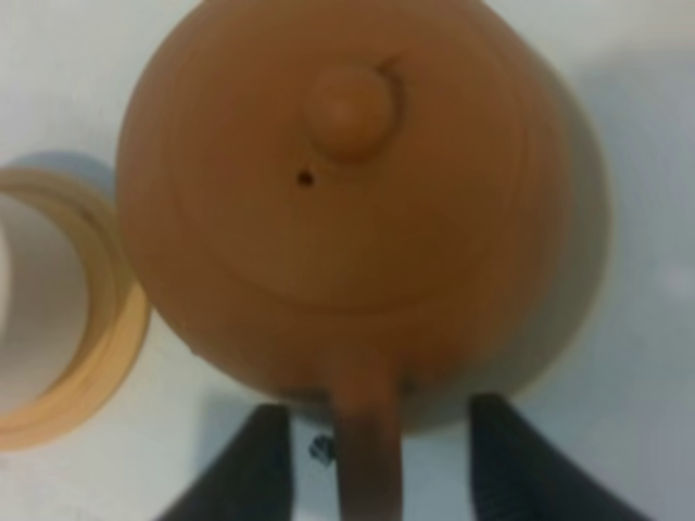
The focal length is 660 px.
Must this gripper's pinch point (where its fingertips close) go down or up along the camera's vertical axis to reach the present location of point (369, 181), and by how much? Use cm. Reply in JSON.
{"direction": "up", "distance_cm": 4.4}

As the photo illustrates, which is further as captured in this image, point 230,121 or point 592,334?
point 592,334

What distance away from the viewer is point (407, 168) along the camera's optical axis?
116 millimetres

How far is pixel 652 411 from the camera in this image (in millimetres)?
159

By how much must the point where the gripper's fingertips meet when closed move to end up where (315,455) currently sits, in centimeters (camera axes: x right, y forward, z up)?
(-1.1, 4.3, -1.8)

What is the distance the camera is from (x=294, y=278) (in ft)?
0.379

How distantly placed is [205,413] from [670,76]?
0.477 ft

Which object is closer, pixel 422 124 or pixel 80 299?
pixel 422 124

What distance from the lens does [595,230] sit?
0.165 metres

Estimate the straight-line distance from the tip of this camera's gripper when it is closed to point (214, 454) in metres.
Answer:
0.059

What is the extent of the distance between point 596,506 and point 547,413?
0.272ft

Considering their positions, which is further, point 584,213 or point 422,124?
point 584,213

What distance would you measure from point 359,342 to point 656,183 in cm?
9.6

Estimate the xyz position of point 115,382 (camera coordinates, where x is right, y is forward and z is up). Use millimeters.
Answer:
(-58, 166, -30)

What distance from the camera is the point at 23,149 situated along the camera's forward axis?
17.9 cm

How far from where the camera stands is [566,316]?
0.534 ft

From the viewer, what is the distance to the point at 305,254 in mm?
115

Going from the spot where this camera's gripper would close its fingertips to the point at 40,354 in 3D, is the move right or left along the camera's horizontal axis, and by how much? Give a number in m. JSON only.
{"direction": "left", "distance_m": 0.070}

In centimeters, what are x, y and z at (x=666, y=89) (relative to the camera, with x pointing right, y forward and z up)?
(8.1, 17.0, 4.4)

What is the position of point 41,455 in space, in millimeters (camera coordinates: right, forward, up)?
(-77, 167, -48)

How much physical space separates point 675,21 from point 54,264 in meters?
0.166

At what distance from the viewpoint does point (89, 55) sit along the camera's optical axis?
0.182 meters

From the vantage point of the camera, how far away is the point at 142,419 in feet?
0.546

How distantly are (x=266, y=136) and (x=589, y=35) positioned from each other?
10.3 centimetres

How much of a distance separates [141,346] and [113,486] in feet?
0.114
